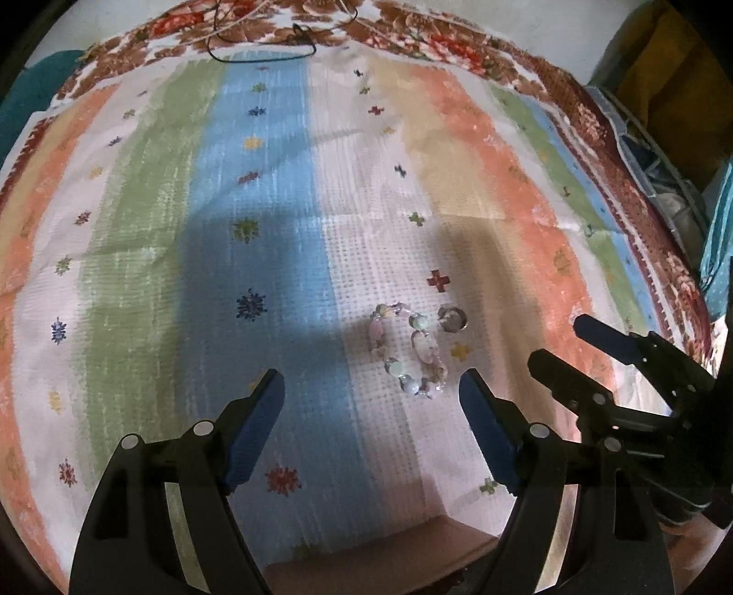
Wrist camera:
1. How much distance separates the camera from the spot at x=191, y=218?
About 18.7 centimeters.
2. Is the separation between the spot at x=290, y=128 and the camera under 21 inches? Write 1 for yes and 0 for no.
1
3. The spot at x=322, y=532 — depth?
It's 13.5 centimeters away.
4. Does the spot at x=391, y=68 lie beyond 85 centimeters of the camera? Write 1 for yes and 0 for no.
0
